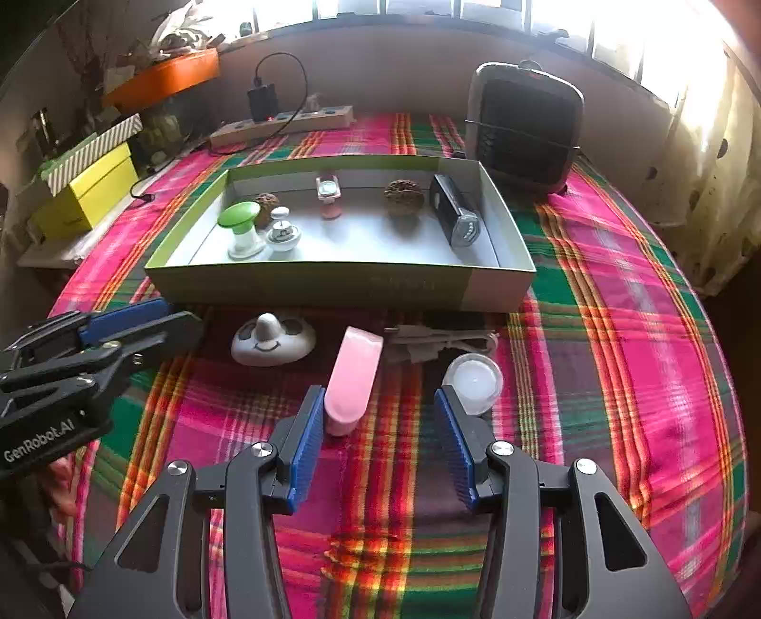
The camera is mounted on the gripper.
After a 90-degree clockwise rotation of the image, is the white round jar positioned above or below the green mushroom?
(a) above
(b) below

b

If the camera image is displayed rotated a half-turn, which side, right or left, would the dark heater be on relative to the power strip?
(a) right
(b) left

b

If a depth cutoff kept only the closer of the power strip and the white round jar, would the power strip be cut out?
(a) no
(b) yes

b

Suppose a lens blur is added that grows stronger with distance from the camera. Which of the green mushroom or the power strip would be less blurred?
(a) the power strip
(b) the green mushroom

b

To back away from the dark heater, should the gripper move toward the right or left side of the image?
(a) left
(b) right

a

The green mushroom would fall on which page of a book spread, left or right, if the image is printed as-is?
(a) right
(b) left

b

